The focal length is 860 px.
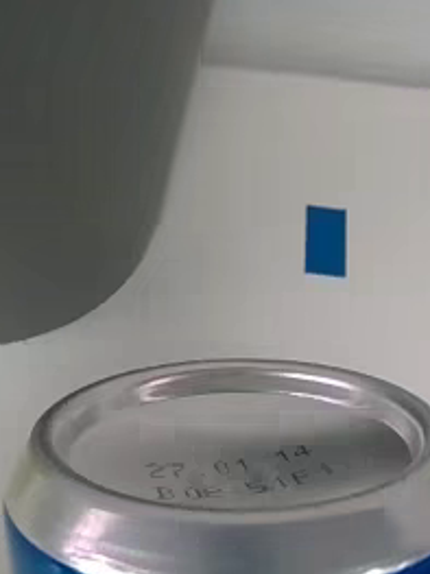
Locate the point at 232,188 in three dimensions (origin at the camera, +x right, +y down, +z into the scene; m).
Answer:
(0.008, -0.046, 0.408)

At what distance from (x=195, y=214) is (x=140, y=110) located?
13.7cm

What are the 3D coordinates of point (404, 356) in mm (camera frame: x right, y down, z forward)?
(83, 31, 373)

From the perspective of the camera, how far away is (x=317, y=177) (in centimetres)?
41.8

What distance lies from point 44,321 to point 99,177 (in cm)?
9.3

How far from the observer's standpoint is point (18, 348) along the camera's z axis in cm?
35.5

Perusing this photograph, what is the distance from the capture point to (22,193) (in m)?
0.260

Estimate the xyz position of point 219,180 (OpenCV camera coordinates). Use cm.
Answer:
(0.2, -5.0, 41.1)

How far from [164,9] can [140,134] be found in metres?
0.054

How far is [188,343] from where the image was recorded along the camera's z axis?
36.5 cm

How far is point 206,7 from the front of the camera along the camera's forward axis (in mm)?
270

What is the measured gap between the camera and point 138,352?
0.360 metres

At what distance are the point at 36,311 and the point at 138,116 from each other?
0.103m

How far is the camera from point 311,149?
0.426m

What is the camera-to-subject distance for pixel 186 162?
414 mm

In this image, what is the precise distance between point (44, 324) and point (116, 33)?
0.161 m

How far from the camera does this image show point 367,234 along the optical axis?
0.403 meters
